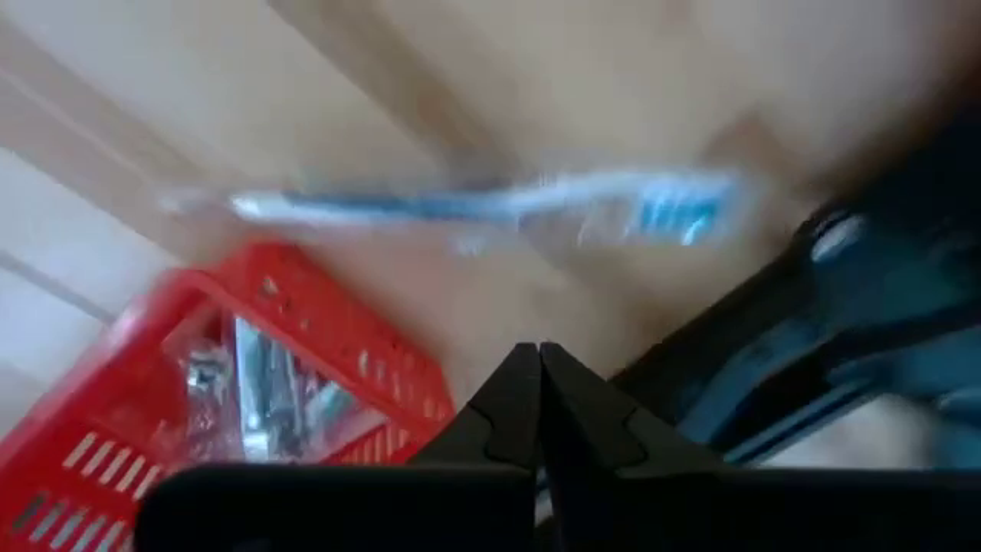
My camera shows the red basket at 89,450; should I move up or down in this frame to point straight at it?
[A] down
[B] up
[A]
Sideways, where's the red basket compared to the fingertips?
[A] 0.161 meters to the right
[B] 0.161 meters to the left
[B]
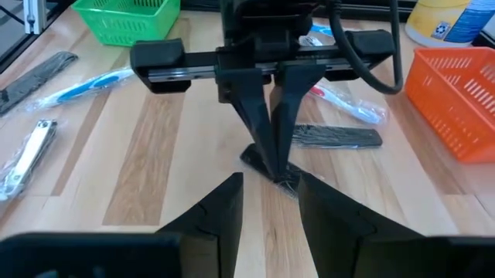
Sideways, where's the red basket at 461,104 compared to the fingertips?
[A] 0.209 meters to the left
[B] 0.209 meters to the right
[B]
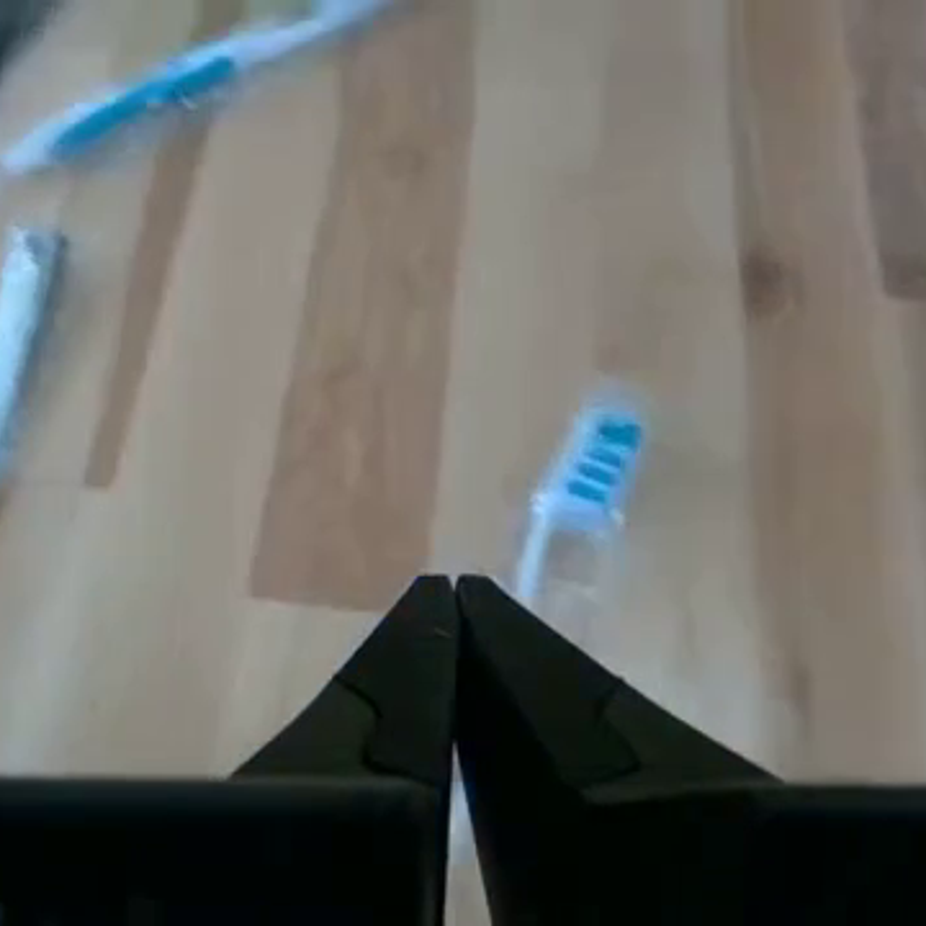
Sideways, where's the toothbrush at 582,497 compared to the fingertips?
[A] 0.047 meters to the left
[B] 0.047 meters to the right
[B]
